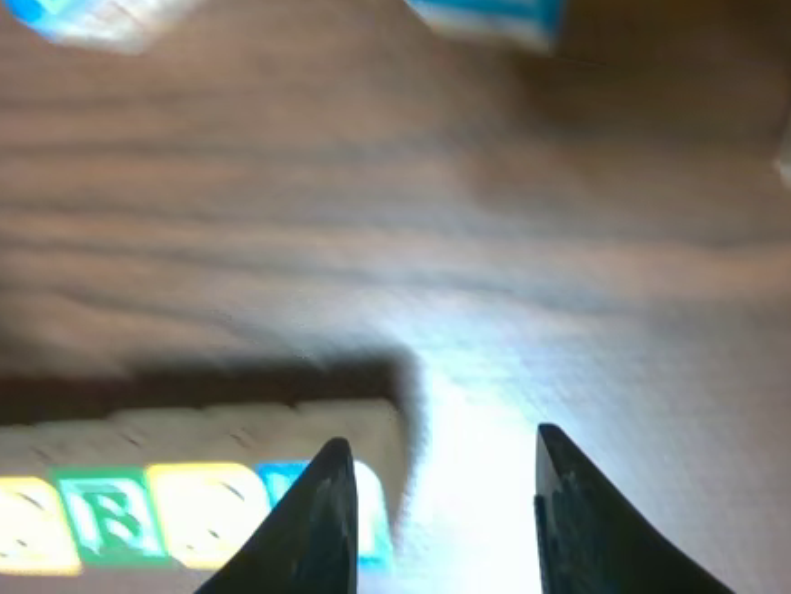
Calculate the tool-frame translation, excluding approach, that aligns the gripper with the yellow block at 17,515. The sideways and vertical offset from the gripper's axis to the yellow block at 17,515 is 0.114 meters to the left and 0.060 meters down.
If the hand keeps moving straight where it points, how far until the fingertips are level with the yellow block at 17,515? Roughly 0.046 meters ahead of the tips.
